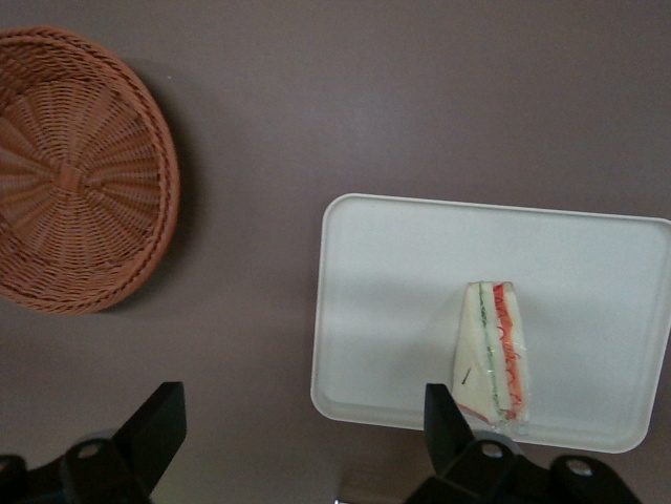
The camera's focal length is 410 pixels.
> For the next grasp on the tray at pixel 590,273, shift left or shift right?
right
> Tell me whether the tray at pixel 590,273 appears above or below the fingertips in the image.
above
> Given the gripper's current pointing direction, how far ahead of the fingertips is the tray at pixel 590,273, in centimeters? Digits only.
27.2
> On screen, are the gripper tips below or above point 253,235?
below
